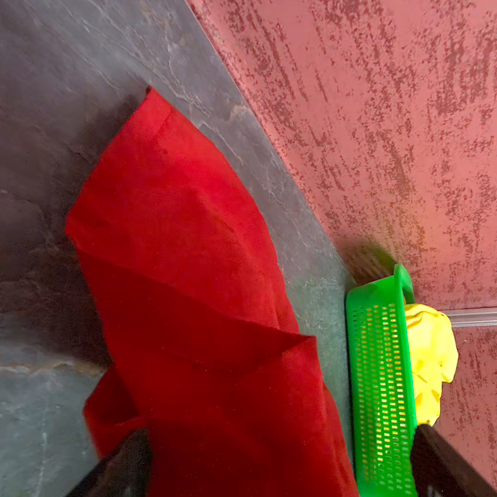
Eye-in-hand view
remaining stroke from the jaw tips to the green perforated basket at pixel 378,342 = 0.333 meters
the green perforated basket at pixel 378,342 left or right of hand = right
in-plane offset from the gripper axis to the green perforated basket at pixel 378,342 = right by 0.157 meters and down by 0.246 meters
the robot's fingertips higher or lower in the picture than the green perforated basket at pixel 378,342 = lower
